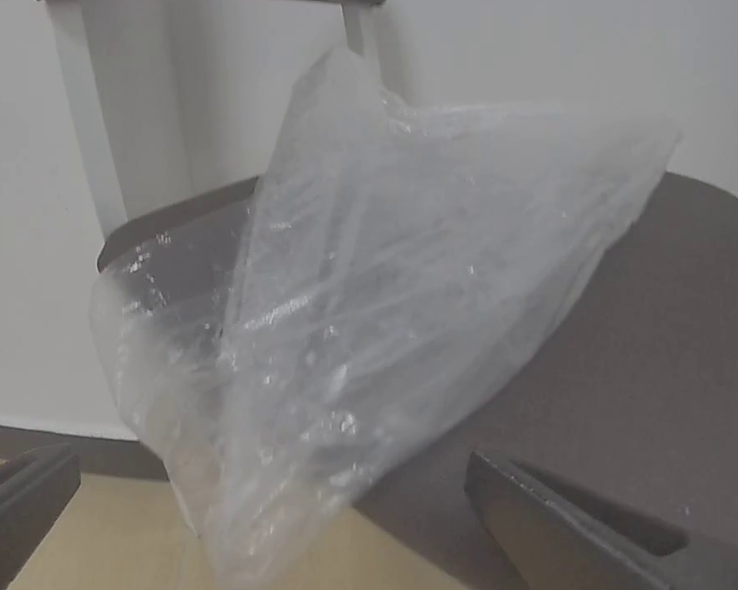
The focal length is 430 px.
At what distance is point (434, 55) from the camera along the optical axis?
0.588 metres

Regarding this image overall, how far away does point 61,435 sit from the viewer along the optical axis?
500 mm

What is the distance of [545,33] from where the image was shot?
590mm

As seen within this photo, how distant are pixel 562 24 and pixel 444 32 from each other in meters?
0.200

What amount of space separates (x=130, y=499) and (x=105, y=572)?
117mm

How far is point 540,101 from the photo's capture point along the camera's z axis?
2.117ft

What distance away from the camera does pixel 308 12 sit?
0.527m

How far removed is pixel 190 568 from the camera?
459 millimetres

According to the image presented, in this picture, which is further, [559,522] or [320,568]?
[320,568]

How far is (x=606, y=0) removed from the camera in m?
0.571

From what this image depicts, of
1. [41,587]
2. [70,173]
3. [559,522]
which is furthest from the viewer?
[41,587]

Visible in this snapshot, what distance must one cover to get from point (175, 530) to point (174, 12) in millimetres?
734

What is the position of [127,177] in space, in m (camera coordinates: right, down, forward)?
(-0.190, -0.092, 0.295)

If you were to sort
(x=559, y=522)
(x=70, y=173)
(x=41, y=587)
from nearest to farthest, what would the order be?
(x=559, y=522), (x=70, y=173), (x=41, y=587)

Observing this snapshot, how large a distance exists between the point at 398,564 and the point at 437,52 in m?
0.694

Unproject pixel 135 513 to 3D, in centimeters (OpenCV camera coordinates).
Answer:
(-30.9, 31.8, 51.2)

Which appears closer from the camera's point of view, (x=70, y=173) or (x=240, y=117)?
(x=70, y=173)

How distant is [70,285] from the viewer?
393 mm

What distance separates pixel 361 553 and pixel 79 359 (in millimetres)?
425

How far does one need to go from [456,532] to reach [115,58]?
40.3cm

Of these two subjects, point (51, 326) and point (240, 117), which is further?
point (240, 117)

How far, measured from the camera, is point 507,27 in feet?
1.899

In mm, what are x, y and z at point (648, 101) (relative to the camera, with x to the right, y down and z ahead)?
(514, -320, 669)
